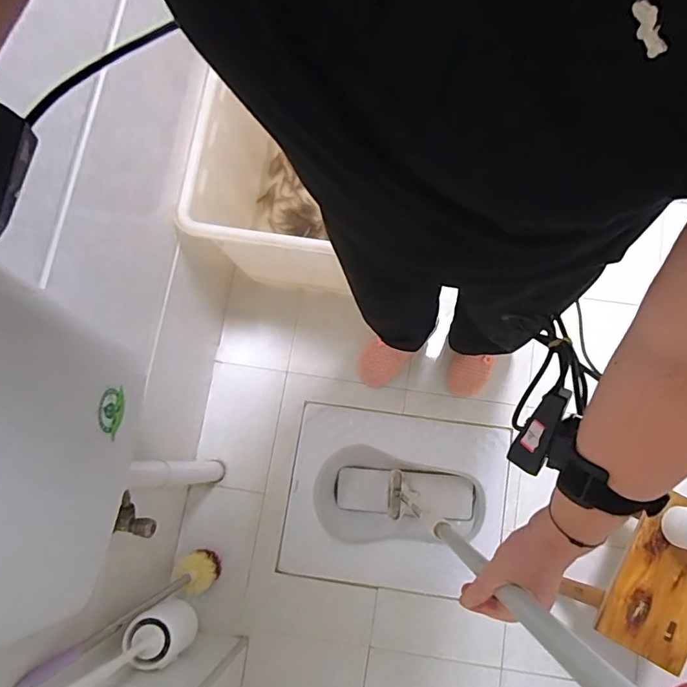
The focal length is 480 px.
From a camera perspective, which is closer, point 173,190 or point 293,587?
point 173,190

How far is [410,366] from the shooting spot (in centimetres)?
123.4

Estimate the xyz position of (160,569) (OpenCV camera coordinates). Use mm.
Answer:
(-413, 518, 1091)

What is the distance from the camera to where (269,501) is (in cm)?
116.7

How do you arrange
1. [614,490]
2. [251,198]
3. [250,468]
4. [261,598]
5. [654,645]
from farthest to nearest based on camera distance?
[251,198]
[250,468]
[261,598]
[654,645]
[614,490]

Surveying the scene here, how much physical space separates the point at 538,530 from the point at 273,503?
35.24 inches

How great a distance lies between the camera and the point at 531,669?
3.258 ft

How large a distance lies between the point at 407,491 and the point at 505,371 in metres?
0.394

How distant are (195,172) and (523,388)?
2.865 ft

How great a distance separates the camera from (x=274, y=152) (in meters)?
1.466

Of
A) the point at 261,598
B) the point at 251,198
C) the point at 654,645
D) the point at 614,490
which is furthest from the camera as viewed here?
the point at 251,198

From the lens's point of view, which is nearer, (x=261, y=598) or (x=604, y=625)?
(x=604, y=625)

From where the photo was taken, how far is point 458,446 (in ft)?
3.872

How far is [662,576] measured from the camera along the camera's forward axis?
81.2 cm

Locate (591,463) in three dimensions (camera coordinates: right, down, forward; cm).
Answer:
(16.8, 8.1, 30.7)

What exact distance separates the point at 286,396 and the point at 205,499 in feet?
1.041

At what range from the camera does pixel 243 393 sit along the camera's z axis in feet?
4.150

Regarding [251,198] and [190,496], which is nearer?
[190,496]

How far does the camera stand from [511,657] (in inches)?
39.56

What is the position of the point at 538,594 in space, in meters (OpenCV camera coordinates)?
(0.163, 0.211, 0.371)

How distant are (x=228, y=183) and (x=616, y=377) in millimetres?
1091

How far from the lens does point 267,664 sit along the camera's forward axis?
3.455ft

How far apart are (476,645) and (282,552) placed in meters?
0.500
